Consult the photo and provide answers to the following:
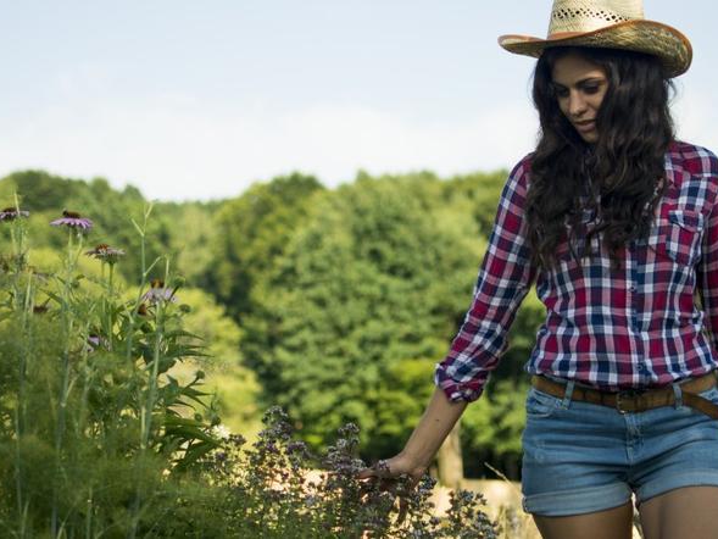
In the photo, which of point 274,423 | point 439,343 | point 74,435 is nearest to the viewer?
point 74,435

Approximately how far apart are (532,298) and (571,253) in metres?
31.3

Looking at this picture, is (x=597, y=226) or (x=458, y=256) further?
(x=458, y=256)

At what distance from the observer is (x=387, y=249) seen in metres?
37.7

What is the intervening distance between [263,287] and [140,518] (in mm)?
42466

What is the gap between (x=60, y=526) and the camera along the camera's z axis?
3462mm

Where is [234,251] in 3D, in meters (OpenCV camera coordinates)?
(-5.27, -0.75, 53.37)

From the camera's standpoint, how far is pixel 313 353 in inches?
1451

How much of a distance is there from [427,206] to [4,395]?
4411 centimetres

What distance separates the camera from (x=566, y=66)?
11.9 feet

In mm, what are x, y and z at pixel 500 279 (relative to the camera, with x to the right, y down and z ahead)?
(413, 30, 3659)

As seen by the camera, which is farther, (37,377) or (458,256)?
(458,256)

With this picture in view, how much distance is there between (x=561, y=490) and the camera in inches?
133

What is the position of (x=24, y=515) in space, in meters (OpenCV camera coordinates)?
(-0.81, 0.59, 3.05)

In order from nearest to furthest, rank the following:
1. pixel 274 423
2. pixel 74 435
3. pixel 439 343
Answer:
pixel 74 435 → pixel 274 423 → pixel 439 343

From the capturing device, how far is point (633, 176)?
11.4 ft

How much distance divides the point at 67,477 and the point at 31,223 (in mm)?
1257

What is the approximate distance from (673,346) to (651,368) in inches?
4.0

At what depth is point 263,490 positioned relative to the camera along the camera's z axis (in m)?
4.37

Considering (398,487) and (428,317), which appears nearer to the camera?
(398,487)

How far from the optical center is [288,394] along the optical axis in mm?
37849

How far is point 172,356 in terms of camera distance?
444 centimetres

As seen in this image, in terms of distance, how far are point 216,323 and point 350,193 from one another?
7664mm
